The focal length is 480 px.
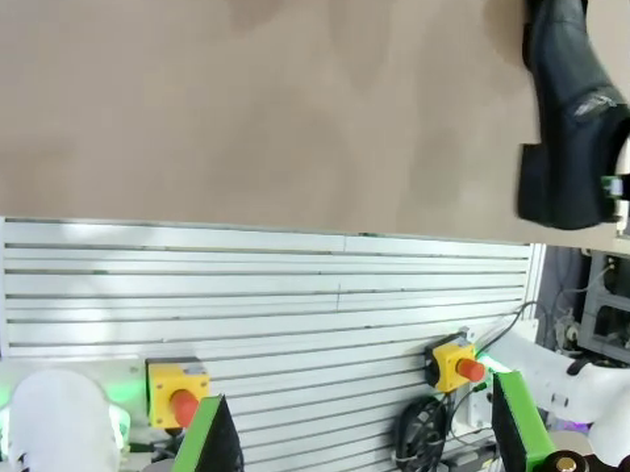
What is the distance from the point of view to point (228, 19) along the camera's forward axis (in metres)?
0.438

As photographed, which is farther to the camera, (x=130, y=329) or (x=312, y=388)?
(x=312, y=388)

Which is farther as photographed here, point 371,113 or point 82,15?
point 371,113

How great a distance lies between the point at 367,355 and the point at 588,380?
15.55 inches

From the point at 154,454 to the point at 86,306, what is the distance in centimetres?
21.6

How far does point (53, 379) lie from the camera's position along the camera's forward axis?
1.620 feet

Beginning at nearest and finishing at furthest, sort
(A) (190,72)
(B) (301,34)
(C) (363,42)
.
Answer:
(A) (190,72)
(B) (301,34)
(C) (363,42)

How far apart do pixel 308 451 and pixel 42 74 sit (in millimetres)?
666

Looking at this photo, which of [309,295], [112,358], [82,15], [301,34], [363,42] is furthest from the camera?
[309,295]

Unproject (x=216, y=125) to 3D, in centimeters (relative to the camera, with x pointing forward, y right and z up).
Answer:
(45.2, -9.7, 10.8)

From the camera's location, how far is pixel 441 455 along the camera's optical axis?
89.0 centimetres

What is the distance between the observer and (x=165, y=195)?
43.9 centimetres

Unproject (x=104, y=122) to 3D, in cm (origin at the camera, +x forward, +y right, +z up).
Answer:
(40.0, -19.3, 10.4)

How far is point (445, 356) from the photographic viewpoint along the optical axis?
2.583 ft

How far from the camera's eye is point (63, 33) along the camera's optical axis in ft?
1.197

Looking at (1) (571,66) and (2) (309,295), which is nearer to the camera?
(1) (571,66)

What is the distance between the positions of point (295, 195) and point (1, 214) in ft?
0.974

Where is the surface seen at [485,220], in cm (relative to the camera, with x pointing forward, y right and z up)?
(66.2, 24.7, 2.5)

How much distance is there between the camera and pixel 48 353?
0.519m

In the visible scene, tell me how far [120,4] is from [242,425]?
22.71 inches

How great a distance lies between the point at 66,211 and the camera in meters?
0.394

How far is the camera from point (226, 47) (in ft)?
1.455

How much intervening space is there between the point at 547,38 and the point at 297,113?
0.271 m
